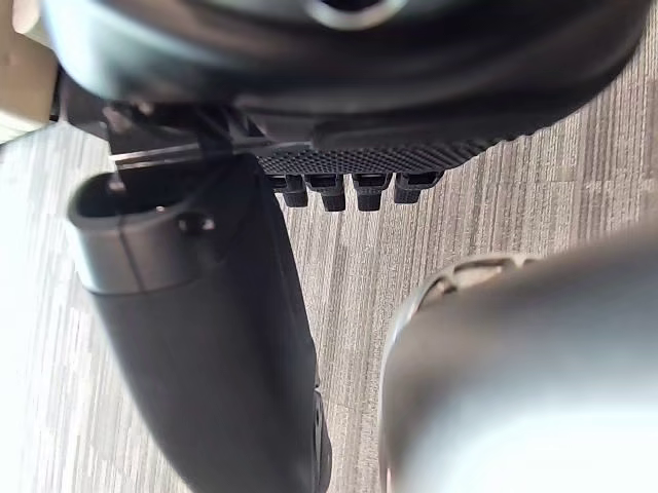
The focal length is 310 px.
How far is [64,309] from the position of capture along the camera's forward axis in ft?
4.58

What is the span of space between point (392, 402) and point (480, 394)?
0.101 feet

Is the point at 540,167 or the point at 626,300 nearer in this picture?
the point at 626,300

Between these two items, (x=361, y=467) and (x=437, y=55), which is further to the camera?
(x=361, y=467)

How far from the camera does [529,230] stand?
1.887 ft

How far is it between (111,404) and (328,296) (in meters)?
1.02

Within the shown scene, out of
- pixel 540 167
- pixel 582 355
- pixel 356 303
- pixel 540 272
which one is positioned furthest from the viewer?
pixel 356 303

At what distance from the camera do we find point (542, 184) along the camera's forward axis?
573 mm

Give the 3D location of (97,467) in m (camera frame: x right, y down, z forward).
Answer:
(-0.909, 0.827, 1.158)

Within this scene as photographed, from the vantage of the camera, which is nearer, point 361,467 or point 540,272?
point 540,272

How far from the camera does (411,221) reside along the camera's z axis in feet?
2.23

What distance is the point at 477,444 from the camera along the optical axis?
0.266ft

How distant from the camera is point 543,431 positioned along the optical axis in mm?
73

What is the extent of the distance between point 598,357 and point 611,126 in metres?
0.66

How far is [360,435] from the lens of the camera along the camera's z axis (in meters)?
0.69

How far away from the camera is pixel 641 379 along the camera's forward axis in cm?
6.7

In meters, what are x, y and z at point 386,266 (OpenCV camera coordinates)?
(0.113, 0.036, 0.699)

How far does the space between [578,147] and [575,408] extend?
65.2 centimetres

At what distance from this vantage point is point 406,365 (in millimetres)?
107

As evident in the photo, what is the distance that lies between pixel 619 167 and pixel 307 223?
2.068 ft

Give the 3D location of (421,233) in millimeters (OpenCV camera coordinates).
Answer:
(184, -37, 669)

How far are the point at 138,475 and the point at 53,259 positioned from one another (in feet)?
3.62

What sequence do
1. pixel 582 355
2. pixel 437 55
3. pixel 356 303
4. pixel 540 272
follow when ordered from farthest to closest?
1. pixel 356 303
2. pixel 540 272
3. pixel 582 355
4. pixel 437 55
